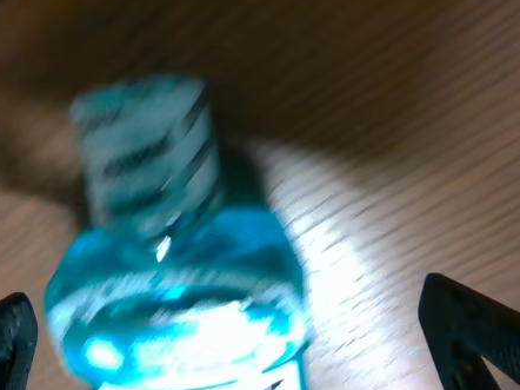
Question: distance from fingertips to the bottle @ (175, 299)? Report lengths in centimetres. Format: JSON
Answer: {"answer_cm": 1}

